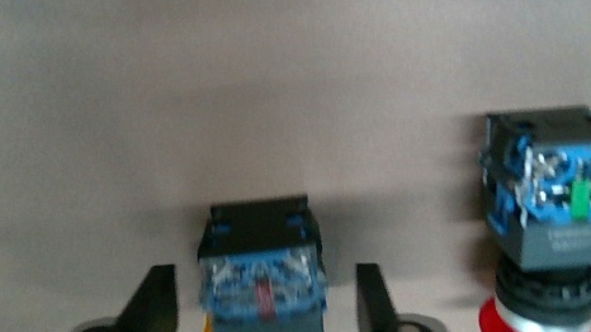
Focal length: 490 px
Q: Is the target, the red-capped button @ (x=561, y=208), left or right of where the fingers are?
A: Right
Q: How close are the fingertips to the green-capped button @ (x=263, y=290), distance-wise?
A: About 35 millimetres
